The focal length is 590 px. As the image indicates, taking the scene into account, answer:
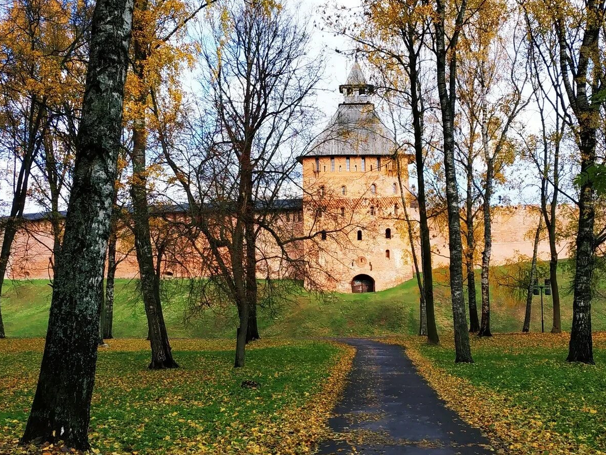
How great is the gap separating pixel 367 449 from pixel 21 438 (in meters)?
4.16

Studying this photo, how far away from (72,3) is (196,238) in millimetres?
7681

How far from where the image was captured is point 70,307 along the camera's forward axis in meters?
6.16

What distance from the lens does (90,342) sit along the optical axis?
6265 mm

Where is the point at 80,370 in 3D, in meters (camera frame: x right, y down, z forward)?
(-2.32, 1.51, 6.25)

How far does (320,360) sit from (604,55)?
12.1 metres

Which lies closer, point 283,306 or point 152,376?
point 152,376

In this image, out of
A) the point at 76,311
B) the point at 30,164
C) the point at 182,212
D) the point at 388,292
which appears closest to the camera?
the point at 76,311

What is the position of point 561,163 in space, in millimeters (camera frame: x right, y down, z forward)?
(11967, -2923, 26672)

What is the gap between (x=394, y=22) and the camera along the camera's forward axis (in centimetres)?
1696

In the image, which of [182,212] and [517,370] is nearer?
[517,370]

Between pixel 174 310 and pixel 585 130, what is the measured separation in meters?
34.7

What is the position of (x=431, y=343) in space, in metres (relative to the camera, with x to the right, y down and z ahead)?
(5.30, 4.80, 23.85)

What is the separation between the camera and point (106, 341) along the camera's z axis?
1140 inches

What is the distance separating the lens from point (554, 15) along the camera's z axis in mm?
15147

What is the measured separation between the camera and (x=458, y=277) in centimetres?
1639

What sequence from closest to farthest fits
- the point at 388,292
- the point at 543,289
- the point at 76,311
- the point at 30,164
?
the point at 76,311, the point at 30,164, the point at 543,289, the point at 388,292

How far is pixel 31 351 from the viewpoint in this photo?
23.7 m

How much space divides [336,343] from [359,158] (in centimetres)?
2523

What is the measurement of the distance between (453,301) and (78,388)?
12015mm

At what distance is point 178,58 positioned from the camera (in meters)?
15.1

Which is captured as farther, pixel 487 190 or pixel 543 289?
pixel 543 289

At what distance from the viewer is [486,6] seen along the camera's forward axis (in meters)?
17.2
